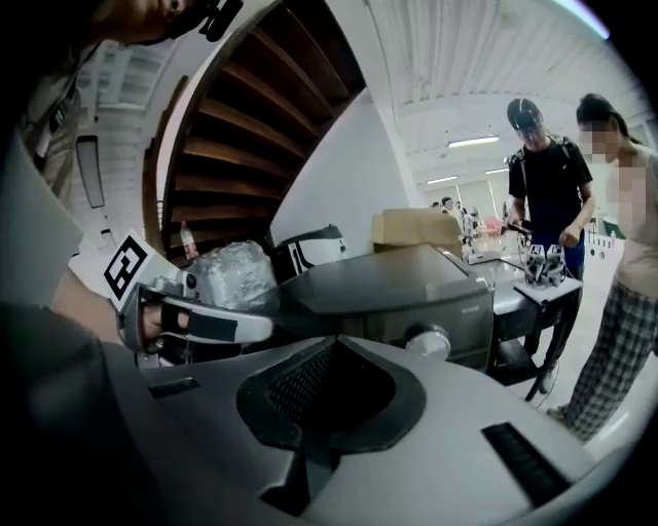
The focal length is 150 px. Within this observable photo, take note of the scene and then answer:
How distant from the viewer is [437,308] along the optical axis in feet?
0.586

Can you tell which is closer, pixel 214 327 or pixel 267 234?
pixel 214 327

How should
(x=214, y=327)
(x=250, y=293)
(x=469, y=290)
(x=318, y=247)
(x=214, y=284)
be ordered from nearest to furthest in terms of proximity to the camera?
(x=214, y=327) < (x=469, y=290) < (x=214, y=284) < (x=250, y=293) < (x=318, y=247)

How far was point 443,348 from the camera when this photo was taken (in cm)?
16.6

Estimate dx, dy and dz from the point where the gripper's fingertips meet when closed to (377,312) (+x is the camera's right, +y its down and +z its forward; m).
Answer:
(0.064, 0.017, 0.099)

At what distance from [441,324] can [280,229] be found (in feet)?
6.639

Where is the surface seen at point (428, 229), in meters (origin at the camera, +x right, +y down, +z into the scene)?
(0.566, -0.205, 0.874)

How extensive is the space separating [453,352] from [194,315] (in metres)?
0.304

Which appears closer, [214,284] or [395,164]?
[214,284]

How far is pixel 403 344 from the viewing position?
193 mm

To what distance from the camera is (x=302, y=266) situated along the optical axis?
4.241 ft

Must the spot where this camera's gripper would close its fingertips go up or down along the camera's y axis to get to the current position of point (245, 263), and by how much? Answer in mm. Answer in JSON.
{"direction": "up", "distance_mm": 48}

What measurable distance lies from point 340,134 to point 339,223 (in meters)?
0.989

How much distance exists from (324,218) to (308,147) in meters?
0.824

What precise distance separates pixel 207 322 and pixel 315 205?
174.0 centimetres

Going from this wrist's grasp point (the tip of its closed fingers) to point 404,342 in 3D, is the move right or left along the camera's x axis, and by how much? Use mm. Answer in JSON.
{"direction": "right", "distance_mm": 101}

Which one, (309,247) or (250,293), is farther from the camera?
(309,247)

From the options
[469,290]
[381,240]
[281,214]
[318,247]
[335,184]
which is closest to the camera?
[469,290]

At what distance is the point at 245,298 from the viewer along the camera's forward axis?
69.4cm

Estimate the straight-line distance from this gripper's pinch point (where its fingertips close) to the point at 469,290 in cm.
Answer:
20.1

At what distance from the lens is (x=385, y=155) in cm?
135.1

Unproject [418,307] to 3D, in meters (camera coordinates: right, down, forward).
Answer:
(0.109, 0.060, 0.188)

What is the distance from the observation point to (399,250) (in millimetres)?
670

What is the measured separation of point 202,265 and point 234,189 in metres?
0.970

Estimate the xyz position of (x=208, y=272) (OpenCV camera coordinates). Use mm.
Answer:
(-577, 46, 582)

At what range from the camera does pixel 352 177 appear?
4.897 ft

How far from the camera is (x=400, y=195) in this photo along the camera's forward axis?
4.645 ft
